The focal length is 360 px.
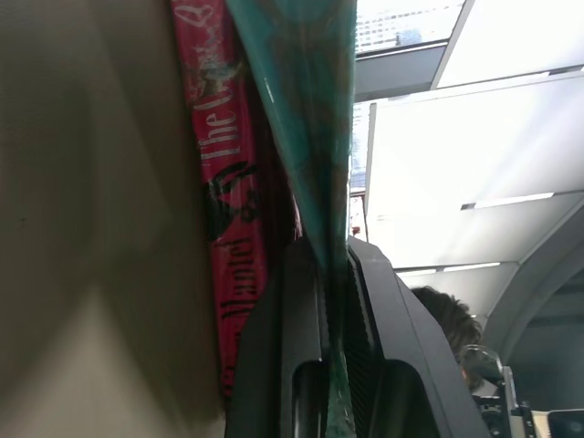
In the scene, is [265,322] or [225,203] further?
[225,203]

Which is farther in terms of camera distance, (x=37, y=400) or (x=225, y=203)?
(x=225, y=203)

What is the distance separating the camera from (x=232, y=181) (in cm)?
9.8

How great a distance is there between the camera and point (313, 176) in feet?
0.247

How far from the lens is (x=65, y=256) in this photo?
0.218 ft

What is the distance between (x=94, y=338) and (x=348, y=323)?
0.051 metres

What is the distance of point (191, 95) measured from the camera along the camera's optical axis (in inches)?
3.87

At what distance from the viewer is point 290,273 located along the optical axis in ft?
0.240

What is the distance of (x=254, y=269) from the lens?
10.0 centimetres

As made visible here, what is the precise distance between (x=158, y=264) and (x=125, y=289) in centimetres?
1.1

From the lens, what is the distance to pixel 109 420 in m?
0.074

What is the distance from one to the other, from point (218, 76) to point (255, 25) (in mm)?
23

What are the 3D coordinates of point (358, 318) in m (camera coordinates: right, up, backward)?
(0.013, -0.019, -0.069)

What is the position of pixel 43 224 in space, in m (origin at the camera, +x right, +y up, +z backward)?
(-0.044, -0.001, -0.063)

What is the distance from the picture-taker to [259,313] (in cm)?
6.8

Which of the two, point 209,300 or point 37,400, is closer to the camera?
point 37,400

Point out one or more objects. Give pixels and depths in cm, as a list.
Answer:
- pink book (227, 182): 9.9 cm
